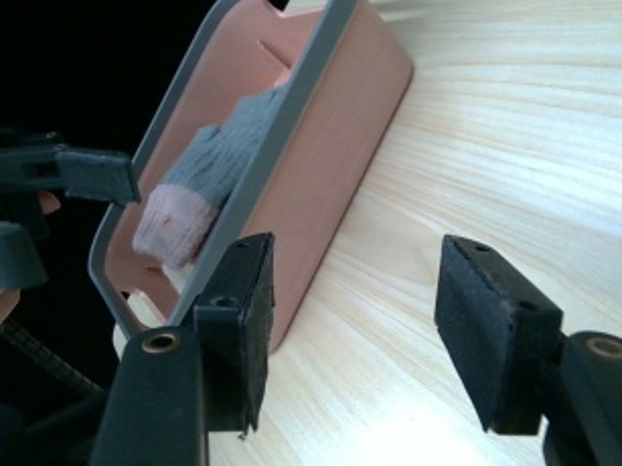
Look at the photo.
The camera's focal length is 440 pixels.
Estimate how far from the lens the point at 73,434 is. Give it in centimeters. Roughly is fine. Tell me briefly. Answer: The point at 73,434 is at a depth of 6 centimeters.
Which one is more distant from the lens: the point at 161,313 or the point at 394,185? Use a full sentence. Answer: Depth comparison of the point at 161,313 and the point at 394,185: the farther is the point at 161,313.
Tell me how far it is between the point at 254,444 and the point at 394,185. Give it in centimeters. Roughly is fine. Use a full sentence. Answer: Measured in 3D, the distance from the point at 254,444 to the point at 394,185 is 19 centimeters.
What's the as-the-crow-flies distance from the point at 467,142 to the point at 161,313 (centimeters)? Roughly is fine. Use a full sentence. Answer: A string stretched from the point at 467,142 to the point at 161,313 would measure 25 centimeters.
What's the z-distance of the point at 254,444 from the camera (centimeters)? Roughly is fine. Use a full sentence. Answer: From the lens, the point at 254,444 is about 29 centimeters away.
